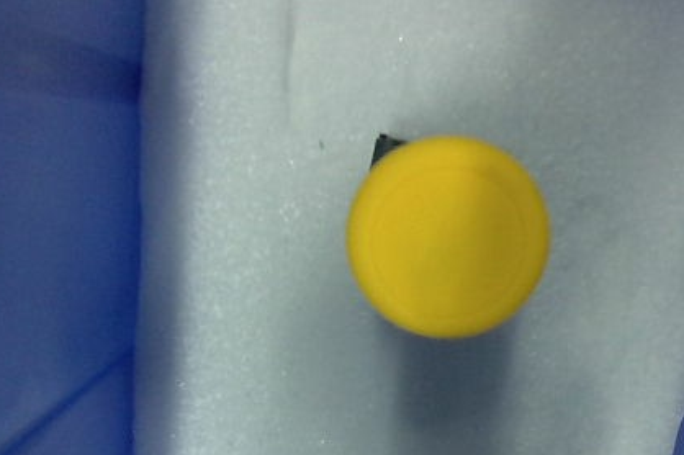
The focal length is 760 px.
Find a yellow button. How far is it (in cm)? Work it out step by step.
Location: (447, 228)
Endpoints: (347, 238), (547, 238)
Apparent size = 547 − 347 = 200 px
True size ≈ 3.7 cm
Depth = focal length × true size / apparent size = 760 × 3.7 / 200 = 14.1 cm
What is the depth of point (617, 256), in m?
0.222
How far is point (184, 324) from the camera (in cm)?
22.4
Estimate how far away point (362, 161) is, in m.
0.214
